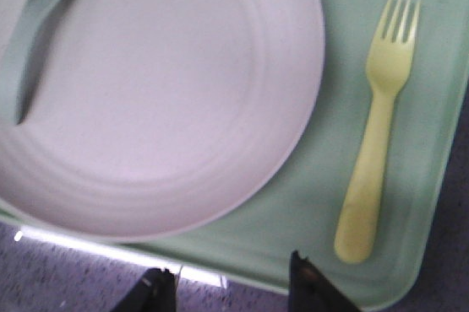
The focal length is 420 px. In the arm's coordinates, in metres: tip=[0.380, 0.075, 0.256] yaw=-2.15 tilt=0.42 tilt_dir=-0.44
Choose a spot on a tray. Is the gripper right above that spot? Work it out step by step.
Tray: pixel (248, 244)
Where the gripper would land: (245, 247)
Offset right in the image ≈ 0.002 m
Offset up in the image ≈ 0.001 m
Image right, in the arm's axes = (cos(yaw), sin(yaw)) = (cos(-2.15), sin(-2.15)) = (-0.547, -0.837)
Image up, in the arm's axes = (-sin(yaw), cos(yaw)) = (0.837, -0.547)
Move = offset right · image right + offset up · image up = 0.002 · (-0.547, -0.837) + 0.001 · (0.837, -0.547) = (0.000, -0.002) m
Goal = tip + move = (0.380, 0.075) + (0.000, -0.002) = (0.380, 0.073) m
Distance to move = √(0.000² + (-0.002)²) = 0.002 m
Lined up (within 0.02 m)? 0.002 < 0.02, so yes
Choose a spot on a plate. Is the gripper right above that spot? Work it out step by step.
Plate: pixel (172, 101)
Where the gripper would land: (245, 247)
Offset right in the image ≈ -0.042 m
Offset up in the image ≈ 0.091 m
Image right, in the arm's axes = (cos(yaw), sin(yaw)) = (cos(-2.15), sin(-2.15)) = (-0.547, -0.837)
Image up, in the arm's axes = (-sin(yaw), cos(yaw)) = (0.837, -0.547)
Move = offset right · image right + offset up · image up = -0.042 · (-0.547, -0.837) + 0.091 · (0.837, -0.547) = (0.099, -0.015) m
Goal = tip + move = (0.380, 0.075) + (0.099, -0.015) = (0.479, 0.060) m
Distance to move = √(0.099² + (-0.015)²) = 0.100 m
Lined up (within 0.02 m)? 0.100 ≥ 0.02, so no
